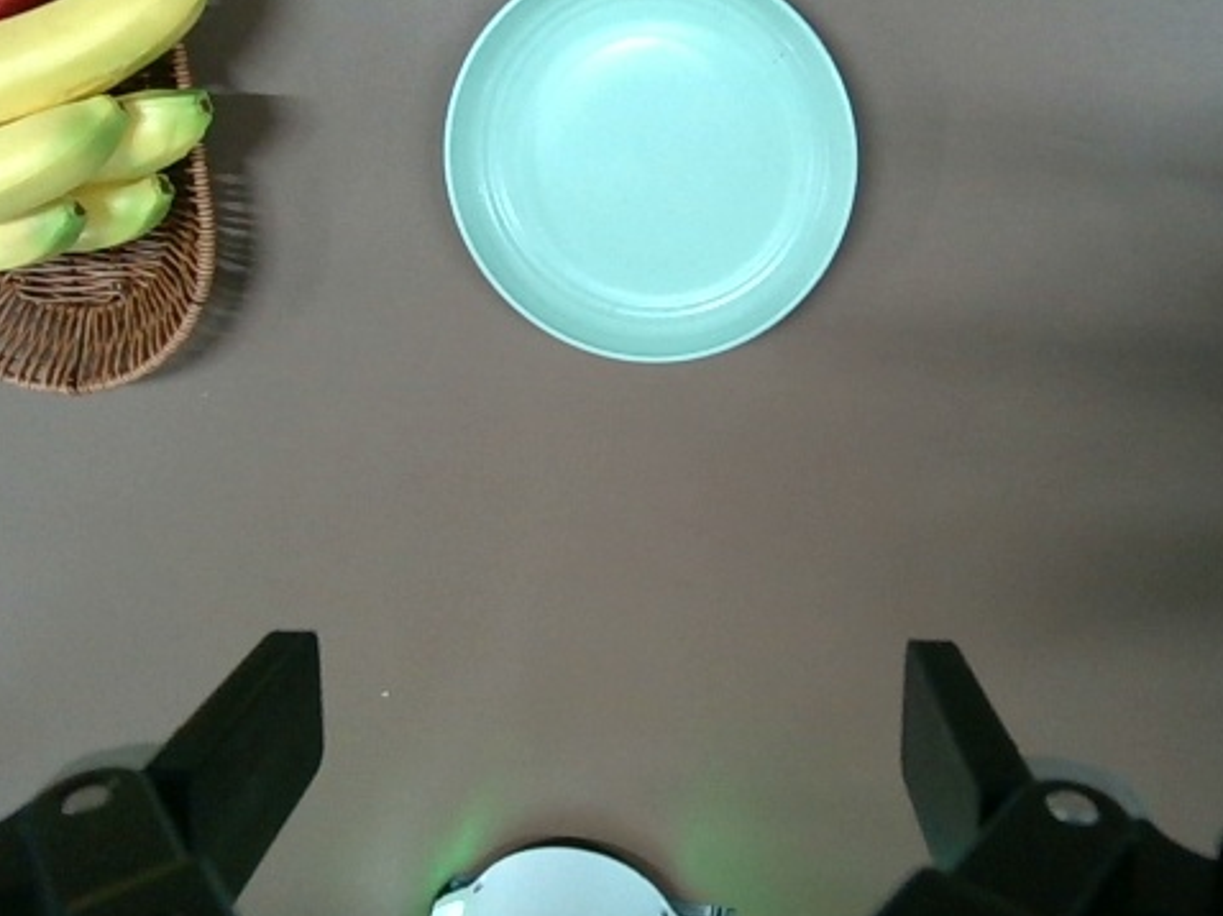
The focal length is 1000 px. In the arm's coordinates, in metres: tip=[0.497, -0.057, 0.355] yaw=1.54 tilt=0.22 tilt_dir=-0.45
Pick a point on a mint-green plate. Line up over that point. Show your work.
Mint-green plate: at (651, 154)
Going straight down, the gripper lands at: (717, 243)
Offset right in the picture ≈ -0.033 m
Offset up in the picture ≈ 0.045 m
Picture right, in the arm's axes = (cos(yaw), sin(yaw)) = (cos(1.54), sin(1.54)) = (0.031, 1.000)
Picture up, in the arm's axes = (-sin(yaw), cos(yaw)) = (-1.000, 0.031)
Move = offset right × picture right + offset up × picture up = -0.033 × (0.031, 1.000) + 0.045 × (-1.000, 0.031) = (-0.046, -0.032) m
New position = tip + move = (0.497, -0.057) + (-0.046, -0.032) = (0.451, -0.089) m
Distance to move = √((-0.046)² + (-0.032)²) = 0.056 m
Lined up before the move (within 0.02 m)? 0.056 ≥ 0.02, so no
